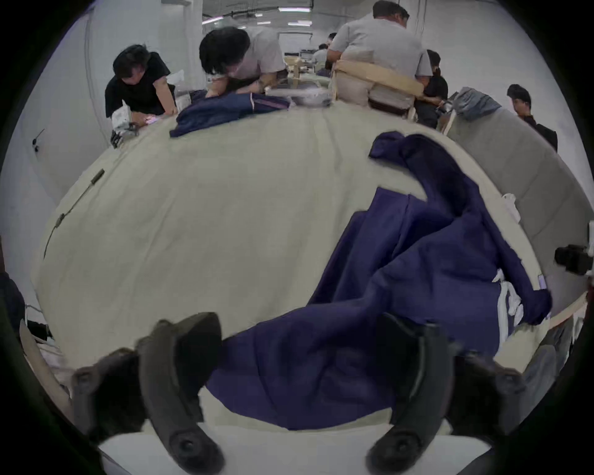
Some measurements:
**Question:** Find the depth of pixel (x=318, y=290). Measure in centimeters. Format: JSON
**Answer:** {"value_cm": 15.1}

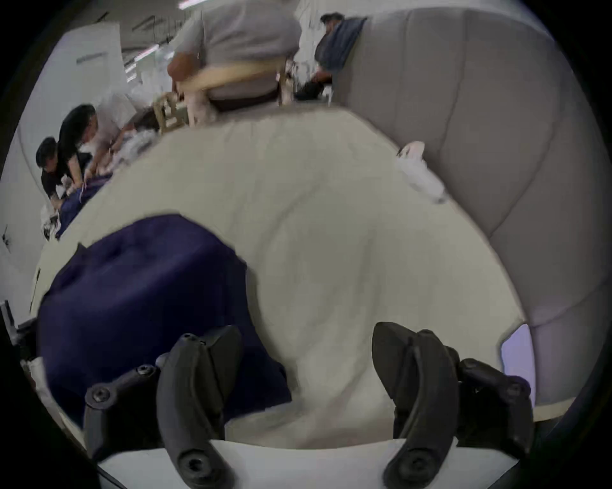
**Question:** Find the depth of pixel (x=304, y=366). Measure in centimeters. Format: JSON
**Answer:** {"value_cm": 11.8}

